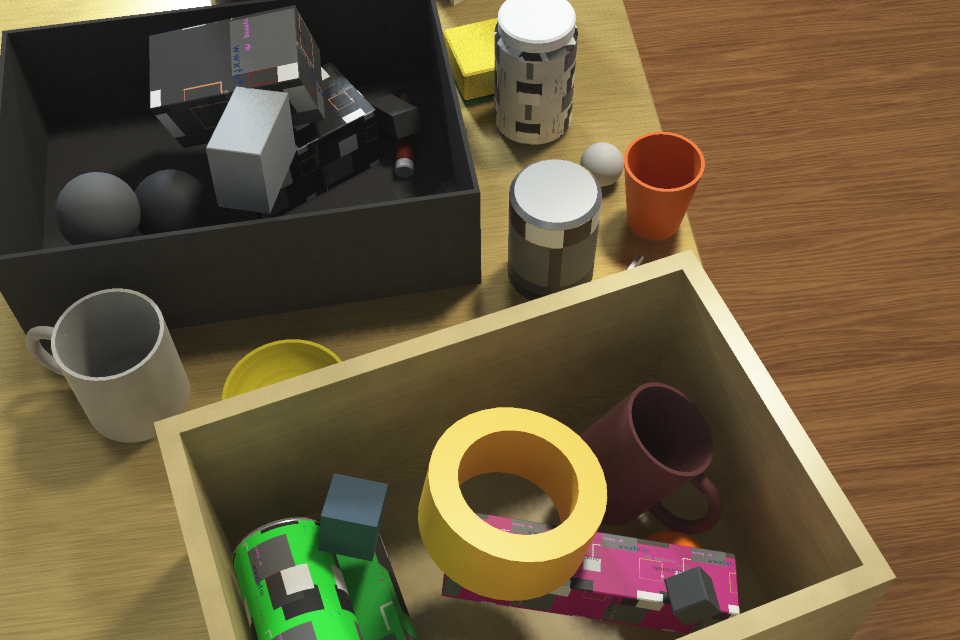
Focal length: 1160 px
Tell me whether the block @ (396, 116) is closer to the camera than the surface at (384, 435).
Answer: Nope.
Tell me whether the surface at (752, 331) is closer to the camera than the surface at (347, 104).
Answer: Nope.
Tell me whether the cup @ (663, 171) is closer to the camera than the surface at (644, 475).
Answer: Nope.
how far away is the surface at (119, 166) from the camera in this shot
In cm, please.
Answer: ~108.7 cm.
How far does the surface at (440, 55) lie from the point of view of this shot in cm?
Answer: ~102.6 cm.
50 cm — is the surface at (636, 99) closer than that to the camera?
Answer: Nope.
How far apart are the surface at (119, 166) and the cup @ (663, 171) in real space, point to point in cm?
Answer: ~50.2 cm.
